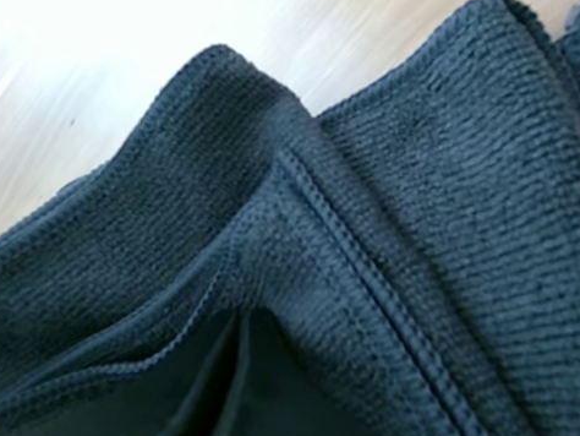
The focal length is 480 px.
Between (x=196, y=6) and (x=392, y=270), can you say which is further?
(x=196, y=6)

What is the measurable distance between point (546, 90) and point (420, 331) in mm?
51

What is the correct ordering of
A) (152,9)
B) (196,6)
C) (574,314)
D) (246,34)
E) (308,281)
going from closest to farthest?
(574,314) → (308,281) → (246,34) → (196,6) → (152,9)

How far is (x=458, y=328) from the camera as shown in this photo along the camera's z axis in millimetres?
88

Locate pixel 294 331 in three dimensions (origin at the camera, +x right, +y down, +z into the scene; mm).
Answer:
(1, 24, 103)

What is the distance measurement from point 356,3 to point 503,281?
94 millimetres

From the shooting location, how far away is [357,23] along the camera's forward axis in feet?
0.447

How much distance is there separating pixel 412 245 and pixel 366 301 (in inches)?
0.66

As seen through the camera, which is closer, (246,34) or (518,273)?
(518,273)

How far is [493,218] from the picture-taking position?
0.091 m

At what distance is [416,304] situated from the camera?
0.091 meters

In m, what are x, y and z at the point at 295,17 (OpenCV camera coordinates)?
(0.002, -0.066, 0.153)

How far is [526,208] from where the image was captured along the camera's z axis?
8.6 cm

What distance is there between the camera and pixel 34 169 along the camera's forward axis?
237 mm

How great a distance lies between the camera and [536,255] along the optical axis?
8.4cm

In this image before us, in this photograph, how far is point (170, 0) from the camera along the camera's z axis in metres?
0.203

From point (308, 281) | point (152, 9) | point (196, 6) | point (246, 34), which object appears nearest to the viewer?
point (308, 281)

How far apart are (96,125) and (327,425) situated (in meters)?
0.187

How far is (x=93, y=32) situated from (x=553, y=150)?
0.759 ft

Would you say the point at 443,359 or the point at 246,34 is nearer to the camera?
the point at 443,359

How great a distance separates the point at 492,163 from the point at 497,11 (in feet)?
0.100

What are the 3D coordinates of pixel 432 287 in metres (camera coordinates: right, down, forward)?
(0.028, 0.013, 0.092)

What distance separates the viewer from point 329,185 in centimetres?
10.5
